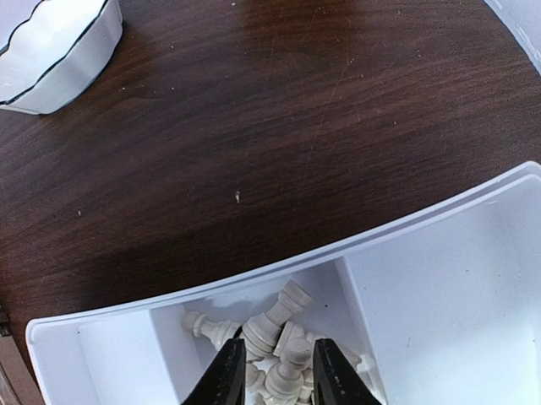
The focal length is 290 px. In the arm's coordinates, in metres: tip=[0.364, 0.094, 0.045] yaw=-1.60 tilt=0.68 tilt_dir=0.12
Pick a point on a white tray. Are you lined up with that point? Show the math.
White tray: pixel (431, 293)
Going straight down, the gripper lands at: (283, 343)
Offset right in the picture ~ 0.071 m
Offset up in the picture ~ 0.015 m
Picture right, in the arm's axes = (cos(yaw), sin(yaw)) = (cos(-1.60), sin(-1.60)) = (-0.029, -1.000)
Picture up, in the arm's axes = (-sin(yaw), cos(yaw)) = (1.000, -0.029)
Move = offset right * picture right + offset up * picture up = 0.071 * (-0.029, -1.000) + 0.015 * (1.000, -0.029) = (0.013, -0.071) m
Goal = tip + move = (0.364, 0.094) + (0.013, -0.071) = (0.377, 0.023) m
Distance to move = sqrt(0.013**2 + (-0.071)**2) = 0.072 m
Lined up (within 0.02 m)? 0.072 >= 0.02, so no
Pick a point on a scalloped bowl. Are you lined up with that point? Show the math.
Scalloped bowl: pixel (59, 46)
Going straight down, the gripper lands at: (283, 343)
Offset right in the picture ~ -0.206 m
Offset up in the picture ~ 0.221 m
Picture right, in the arm's axes = (cos(yaw), sin(yaw)) = (cos(-1.60), sin(-1.60)) = (-0.029, -1.000)
Picture up, in the arm's axes = (-sin(yaw), cos(yaw)) = (1.000, -0.029)
Move = offset right * picture right + offset up * picture up = -0.206 * (-0.029, -1.000) + 0.221 * (1.000, -0.029) = (0.227, 0.200) m
Goal = tip + move = (0.364, 0.094) + (0.227, 0.200) = (0.591, 0.294) m
Distance to move = sqrt(0.227**2 + 0.200**2) = 0.303 m
Lined up (within 0.02 m)? 0.303 >= 0.02, so no
